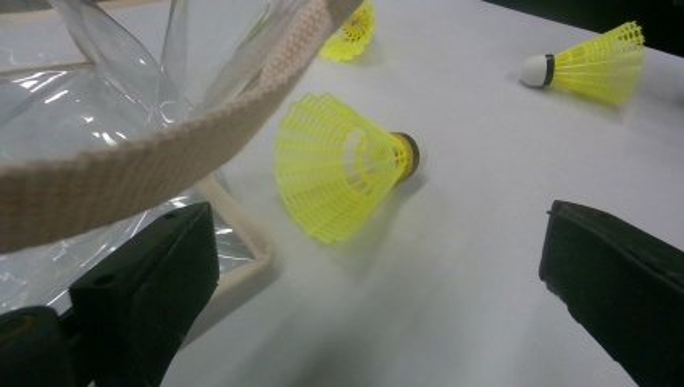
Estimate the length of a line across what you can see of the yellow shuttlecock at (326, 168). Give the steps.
Real size ≈ 5.8 cm
Edge pixels: (276, 142), (383, 198)
Size in pixels = √((383 − 276)² + (198 − 142)²) = 121 px
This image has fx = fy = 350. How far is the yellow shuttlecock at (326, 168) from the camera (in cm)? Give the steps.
Distance from the camera = focal length × real size ÷ size in pixels = 350 × 5.8 ÷ 121 = 16.8 cm
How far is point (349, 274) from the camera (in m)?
0.153
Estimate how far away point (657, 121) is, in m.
0.293
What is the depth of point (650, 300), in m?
0.062
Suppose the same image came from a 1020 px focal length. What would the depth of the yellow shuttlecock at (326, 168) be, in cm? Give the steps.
Distance from the camera = focal length × real size ÷ size in pixels = 1020 × 5.8 ÷ 121 = 48.9 cm
